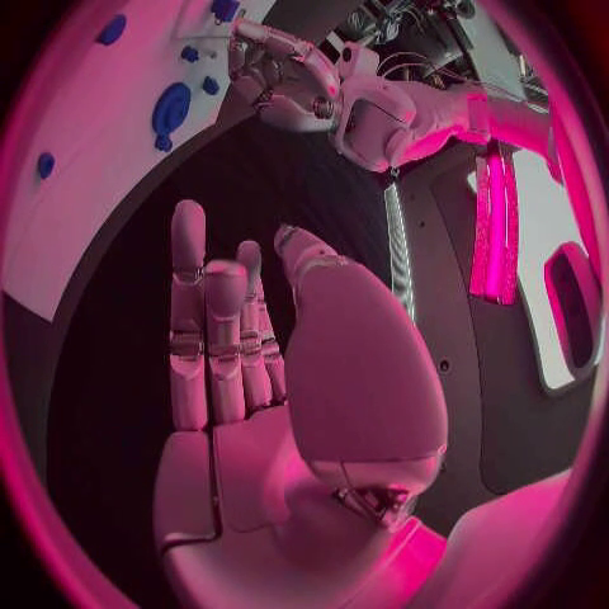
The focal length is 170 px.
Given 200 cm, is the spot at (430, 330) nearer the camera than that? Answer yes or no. Yes.
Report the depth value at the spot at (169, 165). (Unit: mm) 201 mm or so.
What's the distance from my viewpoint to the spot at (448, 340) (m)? I'd say 0.993 m.
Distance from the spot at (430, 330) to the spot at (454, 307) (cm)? Roughly 25.4 cm in a straight line.
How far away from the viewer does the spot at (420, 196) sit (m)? 1.634 m, roughly.
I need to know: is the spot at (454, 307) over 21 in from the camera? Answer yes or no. Yes.
